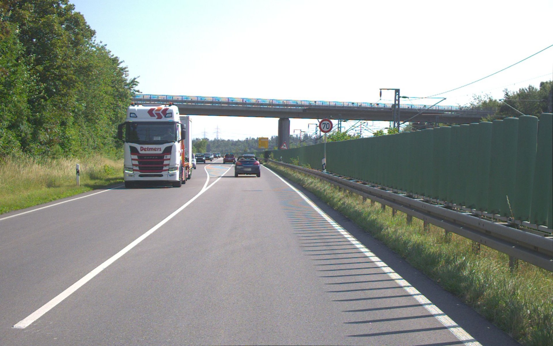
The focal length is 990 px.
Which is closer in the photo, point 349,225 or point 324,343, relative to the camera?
point 324,343

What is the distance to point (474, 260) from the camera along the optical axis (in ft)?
40.9

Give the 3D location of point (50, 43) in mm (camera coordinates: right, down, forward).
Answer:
(-10948, -6129, 48185)

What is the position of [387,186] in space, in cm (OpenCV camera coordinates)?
(276, 40, 2423)

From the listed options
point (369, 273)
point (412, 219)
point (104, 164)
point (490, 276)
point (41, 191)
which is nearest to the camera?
point (490, 276)

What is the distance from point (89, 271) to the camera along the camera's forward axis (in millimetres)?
12568

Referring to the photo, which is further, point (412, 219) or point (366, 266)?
point (412, 219)

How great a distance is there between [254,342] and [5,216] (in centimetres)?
1646

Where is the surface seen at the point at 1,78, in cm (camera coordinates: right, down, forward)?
(-971, -319, 3501)

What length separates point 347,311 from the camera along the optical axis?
9.52 m

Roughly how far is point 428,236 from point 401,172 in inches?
190

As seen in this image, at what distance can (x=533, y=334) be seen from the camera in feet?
26.9

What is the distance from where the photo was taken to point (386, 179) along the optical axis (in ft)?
79.7

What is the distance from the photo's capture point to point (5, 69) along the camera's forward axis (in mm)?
40159

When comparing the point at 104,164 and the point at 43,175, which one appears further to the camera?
the point at 104,164

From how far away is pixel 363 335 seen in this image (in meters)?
8.32

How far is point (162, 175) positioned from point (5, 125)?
7.18m

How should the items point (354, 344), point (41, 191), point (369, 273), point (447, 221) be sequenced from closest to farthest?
point (354, 344)
point (369, 273)
point (447, 221)
point (41, 191)

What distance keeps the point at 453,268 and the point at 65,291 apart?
4.68 meters

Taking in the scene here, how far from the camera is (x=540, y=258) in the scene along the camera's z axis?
9529mm

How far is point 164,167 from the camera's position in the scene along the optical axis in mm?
44012

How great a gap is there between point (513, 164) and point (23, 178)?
97.0ft

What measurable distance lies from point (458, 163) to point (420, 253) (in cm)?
174
